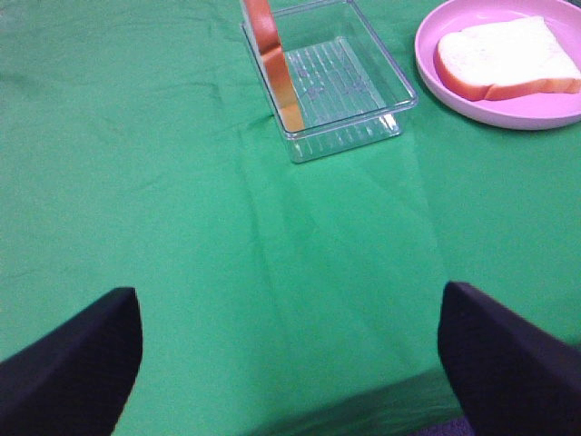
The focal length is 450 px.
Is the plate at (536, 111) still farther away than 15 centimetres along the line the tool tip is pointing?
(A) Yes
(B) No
(A)
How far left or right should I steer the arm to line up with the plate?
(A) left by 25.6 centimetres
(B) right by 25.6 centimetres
(B)
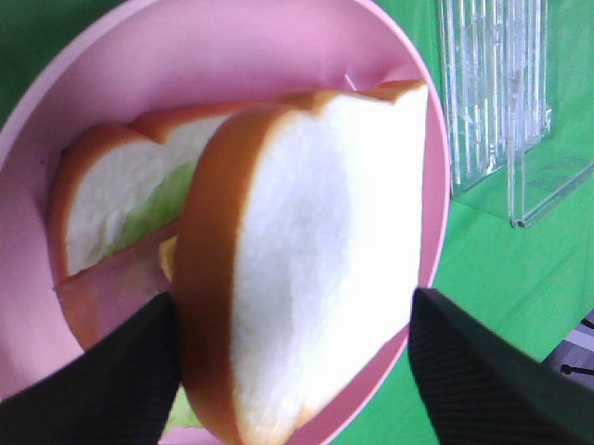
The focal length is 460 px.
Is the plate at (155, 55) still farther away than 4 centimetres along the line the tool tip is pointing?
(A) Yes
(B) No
(A)
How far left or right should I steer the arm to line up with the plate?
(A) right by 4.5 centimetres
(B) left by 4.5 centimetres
(B)
